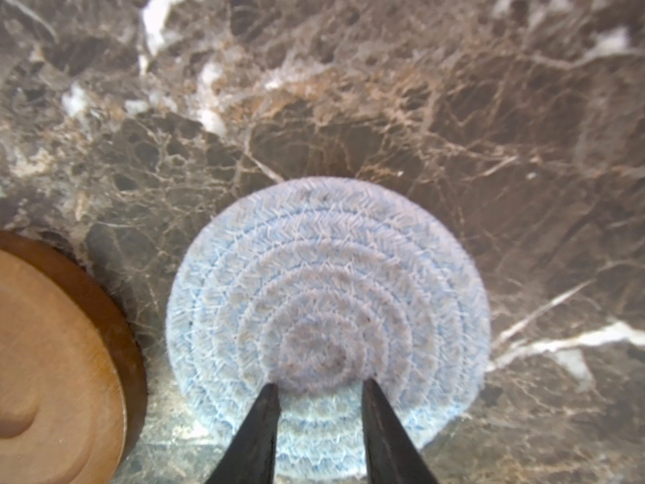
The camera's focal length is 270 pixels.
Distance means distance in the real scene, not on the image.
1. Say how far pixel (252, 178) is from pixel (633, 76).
Best guess: 115 mm.
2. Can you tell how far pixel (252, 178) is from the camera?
Pixel (252, 178) sits about 88 mm away.
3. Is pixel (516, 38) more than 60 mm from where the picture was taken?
Yes
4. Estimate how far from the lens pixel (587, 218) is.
About 87 mm.
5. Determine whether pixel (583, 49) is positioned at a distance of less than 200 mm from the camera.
Yes
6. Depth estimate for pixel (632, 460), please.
It's roughly 104 mm from the lens.
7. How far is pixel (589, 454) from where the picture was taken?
Looks like 105 mm.
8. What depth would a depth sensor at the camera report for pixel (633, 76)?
It's roughly 79 mm from the lens.
